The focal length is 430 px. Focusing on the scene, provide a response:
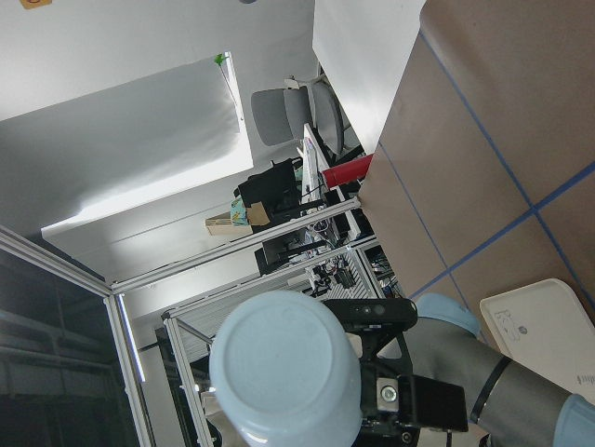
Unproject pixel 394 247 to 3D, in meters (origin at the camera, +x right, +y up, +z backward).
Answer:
(0.309, -0.081, -1.383)

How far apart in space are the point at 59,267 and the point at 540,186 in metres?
1.138

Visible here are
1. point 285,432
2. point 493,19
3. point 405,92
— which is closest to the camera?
point 285,432

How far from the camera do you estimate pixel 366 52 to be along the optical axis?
4.320 ft

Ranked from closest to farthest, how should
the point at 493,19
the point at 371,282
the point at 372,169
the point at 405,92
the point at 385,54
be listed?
1. the point at 493,19
2. the point at 405,92
3. the point at 385,54
4. the point at 372,169
5. the point at 371,282

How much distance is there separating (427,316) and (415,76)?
1.906 ft

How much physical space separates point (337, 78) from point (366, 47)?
34.2 centimetres

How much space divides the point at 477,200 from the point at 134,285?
110.5 cm

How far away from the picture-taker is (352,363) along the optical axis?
0.207 meters

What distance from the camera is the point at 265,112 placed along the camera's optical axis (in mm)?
3228

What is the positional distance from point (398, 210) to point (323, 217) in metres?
0.350

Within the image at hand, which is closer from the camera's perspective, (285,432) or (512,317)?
(285,432)

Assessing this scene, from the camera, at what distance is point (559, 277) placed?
27.20 inches

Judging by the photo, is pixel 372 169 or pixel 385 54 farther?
pixel 372 169

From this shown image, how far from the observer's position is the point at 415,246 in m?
1.220

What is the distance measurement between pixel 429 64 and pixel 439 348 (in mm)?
581

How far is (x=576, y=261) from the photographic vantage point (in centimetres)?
64.1

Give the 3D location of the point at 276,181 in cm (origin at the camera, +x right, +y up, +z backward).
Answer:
(-12.1, 22.5, -236.2)

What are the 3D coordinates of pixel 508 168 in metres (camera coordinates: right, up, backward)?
(0.350, 0.090, -0.718)

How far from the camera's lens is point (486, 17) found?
0.642 metres

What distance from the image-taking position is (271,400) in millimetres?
192

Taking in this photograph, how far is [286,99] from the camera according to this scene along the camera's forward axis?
3198 mm

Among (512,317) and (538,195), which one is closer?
(538,195)
